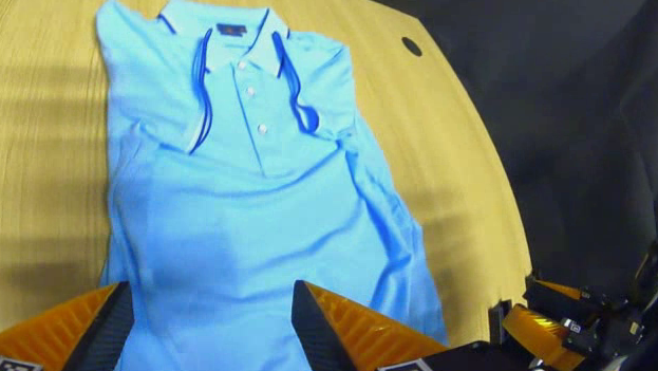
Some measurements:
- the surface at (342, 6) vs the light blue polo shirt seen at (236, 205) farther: the surface at (342, 6)
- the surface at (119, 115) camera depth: 23 cm
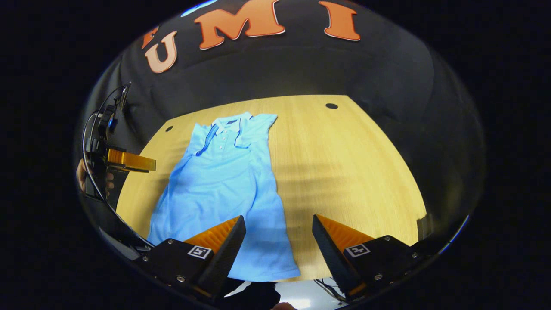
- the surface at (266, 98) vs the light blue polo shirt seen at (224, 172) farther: the surface at (266, 98)
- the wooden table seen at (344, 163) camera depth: 30 cm
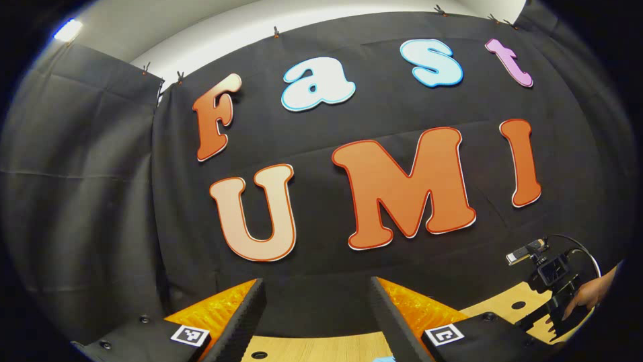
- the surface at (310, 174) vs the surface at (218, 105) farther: the surface at (218, 105)
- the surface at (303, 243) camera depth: 59 cm
